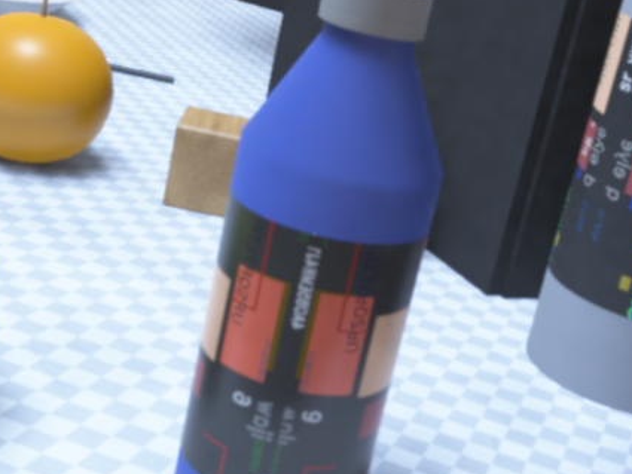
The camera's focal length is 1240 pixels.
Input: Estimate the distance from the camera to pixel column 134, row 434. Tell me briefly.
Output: That's 41.3cm.
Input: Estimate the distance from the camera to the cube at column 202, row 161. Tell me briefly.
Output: That's 62.4cm.
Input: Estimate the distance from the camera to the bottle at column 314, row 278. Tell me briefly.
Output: That's 33.7cm.
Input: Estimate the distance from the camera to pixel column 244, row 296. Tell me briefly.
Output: That's 34.7cm.
